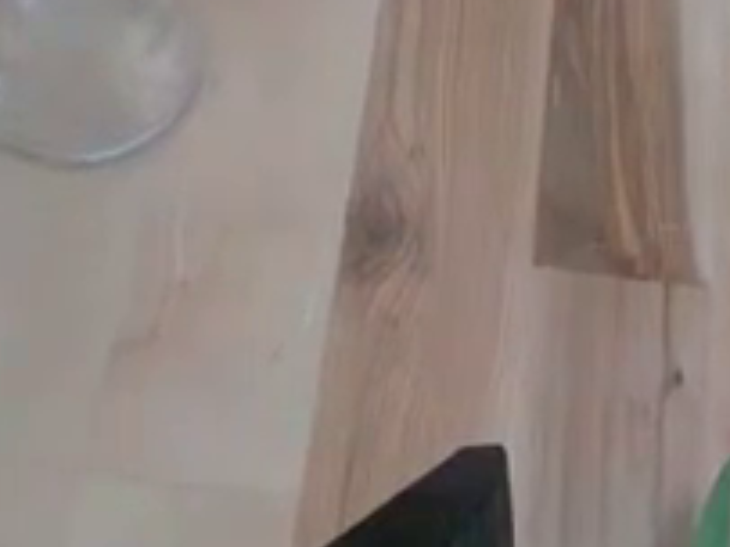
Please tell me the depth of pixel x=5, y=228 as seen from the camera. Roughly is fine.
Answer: 277 millimeters or so.
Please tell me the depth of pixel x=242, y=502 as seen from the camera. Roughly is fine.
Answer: 251 millimeters or so.
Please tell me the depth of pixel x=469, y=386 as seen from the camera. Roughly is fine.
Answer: 260 millimeters or so.
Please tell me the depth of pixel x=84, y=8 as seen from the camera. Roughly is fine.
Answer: 263 millimeters or so.
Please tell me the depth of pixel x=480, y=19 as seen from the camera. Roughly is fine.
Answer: 301 millimeters or so.
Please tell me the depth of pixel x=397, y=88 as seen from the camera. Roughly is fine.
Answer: 292 millimeters or so.
